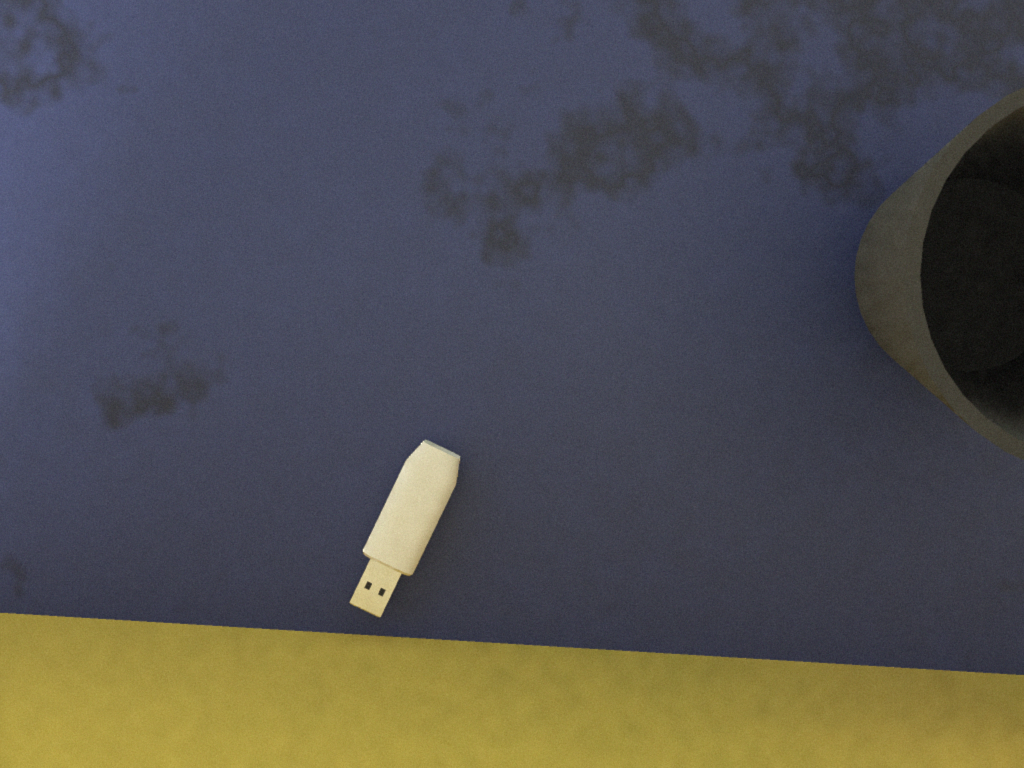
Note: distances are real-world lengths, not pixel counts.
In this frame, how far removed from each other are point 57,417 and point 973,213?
22.2 centimetres

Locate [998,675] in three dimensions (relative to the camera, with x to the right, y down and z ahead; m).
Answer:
(0.116, 0.070, 0.462)

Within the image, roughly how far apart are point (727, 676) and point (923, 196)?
14.0cm

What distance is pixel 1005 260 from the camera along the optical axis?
45.5cm

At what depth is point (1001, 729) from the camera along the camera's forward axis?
403 mm

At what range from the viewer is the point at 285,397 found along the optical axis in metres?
0.461

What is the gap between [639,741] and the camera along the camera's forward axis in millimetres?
372

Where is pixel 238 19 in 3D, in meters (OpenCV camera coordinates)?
(-0.064, -0.086, 0.457)

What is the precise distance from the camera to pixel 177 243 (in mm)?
459

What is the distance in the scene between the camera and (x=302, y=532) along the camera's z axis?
463 mm

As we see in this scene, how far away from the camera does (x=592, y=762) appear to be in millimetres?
354

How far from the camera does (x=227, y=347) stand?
0.461 metres

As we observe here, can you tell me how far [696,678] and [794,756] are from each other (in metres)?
0.070

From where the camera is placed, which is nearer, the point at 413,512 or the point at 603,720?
the point at 603,720

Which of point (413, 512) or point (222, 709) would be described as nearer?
point (222, 709)

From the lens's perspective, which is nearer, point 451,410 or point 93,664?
point 93,664

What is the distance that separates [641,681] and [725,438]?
6.6 cm

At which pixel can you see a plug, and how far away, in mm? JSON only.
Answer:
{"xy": [406, 523], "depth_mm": 450}
